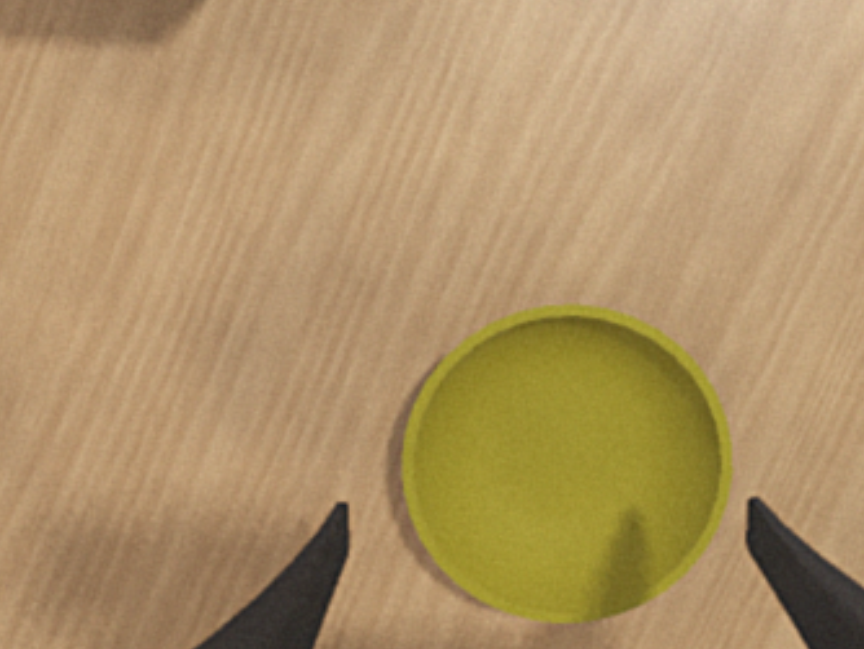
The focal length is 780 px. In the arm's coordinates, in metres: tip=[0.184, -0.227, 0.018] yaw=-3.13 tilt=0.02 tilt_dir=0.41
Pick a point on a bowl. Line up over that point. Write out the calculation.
Bowl: at (567, 464)
Going straight down, the gripper lands at: (539, 429)
Error right in the picture: about 0.008 m
Error up in the picture: about -0.010 m
Picture right, in the arm's axes = (cos(yaw), sin(yaw)) = (cos(-3.13), sin(-3.13)) = (-1.000, -0.012)
Picture up, in the arm's axes = (-sin(yaw), cos(yaw)) = (0.012, -1.000)
Move = error right * picture right + error up * picture up = 0.008 * (-1.000, -0.012) + (-0.010) * (0.012, -1.000) = (-0.008, 0.010) m
Target = tip + move = (0.184, -0.227) + (-0.008, 0.010) = (0.176, -0.217) m
Distance to move = sqrt((-0.008)^2 + 0.010^2) = 0.013 m
Lined up to begin with (within 0.02 m)? 0.013 < 0.02, so yes
